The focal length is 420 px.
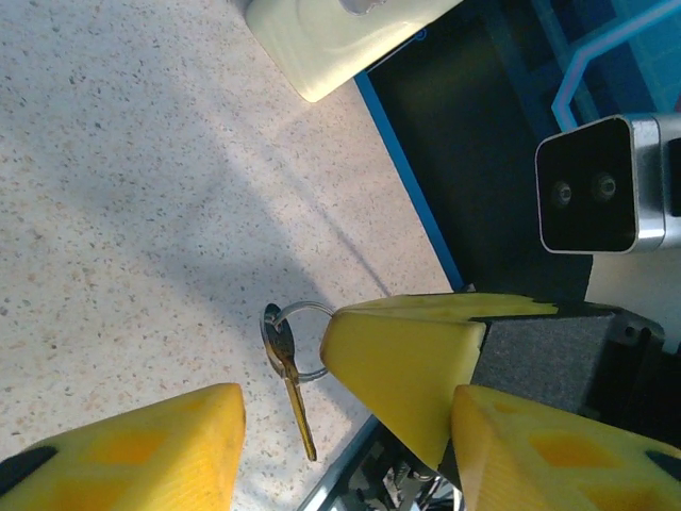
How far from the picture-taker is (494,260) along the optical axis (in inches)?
24.56

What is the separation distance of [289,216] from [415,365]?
11.60 inches

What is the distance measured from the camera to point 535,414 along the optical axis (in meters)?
0.074

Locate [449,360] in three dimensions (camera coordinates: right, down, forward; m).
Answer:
(0.025, 0.024, 0.094)

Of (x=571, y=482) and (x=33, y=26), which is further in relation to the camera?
(x=33, y=26)

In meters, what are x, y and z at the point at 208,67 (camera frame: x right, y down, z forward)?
(-0.116, -0.164, 0.361)

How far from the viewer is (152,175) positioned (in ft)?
0.932

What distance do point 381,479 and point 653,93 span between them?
518 millimetres

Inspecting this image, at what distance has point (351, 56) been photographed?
416mm

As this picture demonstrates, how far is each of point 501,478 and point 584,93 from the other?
575 millimetres

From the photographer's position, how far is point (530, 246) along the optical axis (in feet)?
1.944

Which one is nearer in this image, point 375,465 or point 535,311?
point 535,311

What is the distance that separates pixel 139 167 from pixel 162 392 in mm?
147

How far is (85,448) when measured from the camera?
0.208 ft

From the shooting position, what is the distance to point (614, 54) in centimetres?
48.5

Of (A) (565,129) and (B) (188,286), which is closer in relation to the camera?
(B) (188,286)

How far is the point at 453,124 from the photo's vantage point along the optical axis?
59.8 cm
